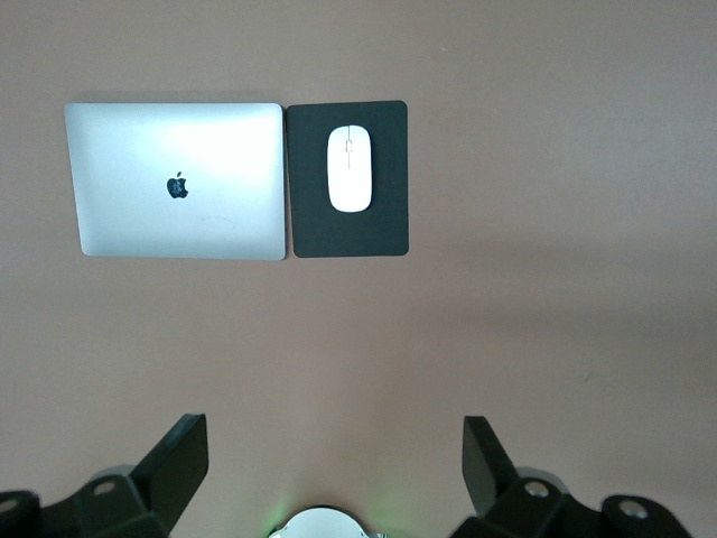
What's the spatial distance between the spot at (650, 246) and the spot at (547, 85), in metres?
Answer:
0.263
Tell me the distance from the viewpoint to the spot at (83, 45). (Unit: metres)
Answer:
0.578
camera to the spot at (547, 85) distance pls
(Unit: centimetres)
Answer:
56.0
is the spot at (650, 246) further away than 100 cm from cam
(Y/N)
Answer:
N
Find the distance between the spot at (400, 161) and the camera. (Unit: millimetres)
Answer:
589
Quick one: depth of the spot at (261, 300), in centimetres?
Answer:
64.3
